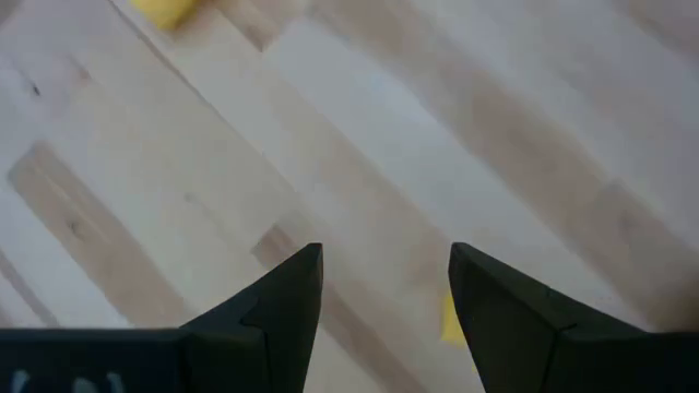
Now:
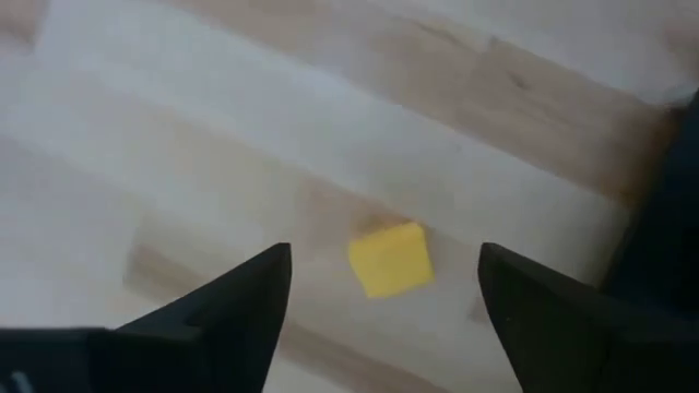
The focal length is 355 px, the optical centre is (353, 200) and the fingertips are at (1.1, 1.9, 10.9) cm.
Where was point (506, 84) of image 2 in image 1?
[616, 219]
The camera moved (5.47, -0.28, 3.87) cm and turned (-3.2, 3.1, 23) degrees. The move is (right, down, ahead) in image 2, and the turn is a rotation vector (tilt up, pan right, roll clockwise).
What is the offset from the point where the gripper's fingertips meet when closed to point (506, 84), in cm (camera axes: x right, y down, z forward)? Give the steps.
Same point in image 1: (616, 219)
Lens distortion: small
Corrected for the turn = (616, 219) rotated by (3.2, -3.1, -23) degrees = (573, 102)
Disparity in x = 573 - 506 = 67 px
Pixels from centre = 573 - 353 = 220 px
Depth = (focal length × move right - pixels from centre × move ahead) / disparity = (355 × 5.47 - 220 × 3.87) / 67 = (1941.85 - 851.4) / 67 = 1090.45 / 67 = 16.3 cm
Right of the camera = (x - centre x) × depth / focal length = (506 - 353) × 16.3 / 355 = 7.0 cm
Down from the camera = (y - centre y) × depth / focal length = (84 - 200) × 16.3 / 355 = -5.3 cm
Offset = (right, down, depth) - fingertips = (7.0, -5.3, 16.3) - (1.1, 1.9, 10.9) = (5.9, -7.2, 5.4) cm
Between the fingers? no
